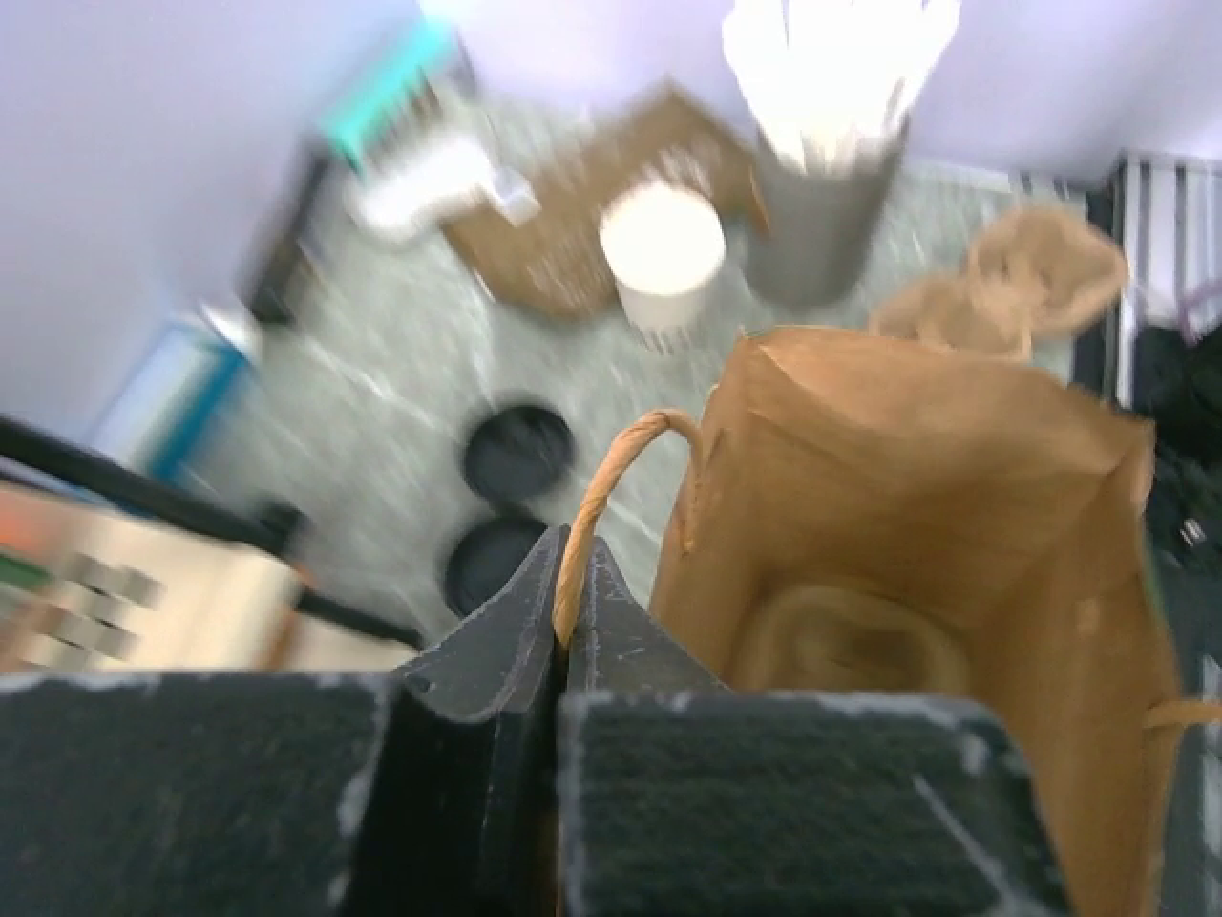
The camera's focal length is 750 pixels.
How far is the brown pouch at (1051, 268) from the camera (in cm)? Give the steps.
Actual size ≈ 10.7 cm
Opposite edges: (998, 219), (1100, 313)
Size in the image = sqrt((1100 - 998)^2 + (313 - 219)^2) = 139 px
Depth = focal length * actual size / size in the image = 750 * 10.7 / 139 = 57.7 cm
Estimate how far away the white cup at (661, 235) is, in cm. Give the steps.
Actual size ≈ 11.2 cm
Opposite edges: (643, 185), (693, 324)
Size in the image = sqrt((693 - 643)^2 + (324 - 185)^2) = 148 px
Depth = focal length * actual size / size in the image = 750 * 11.2 / 148 = 56.8 cm
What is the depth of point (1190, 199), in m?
0.663
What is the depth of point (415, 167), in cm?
73.6
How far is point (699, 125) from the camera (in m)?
0.714
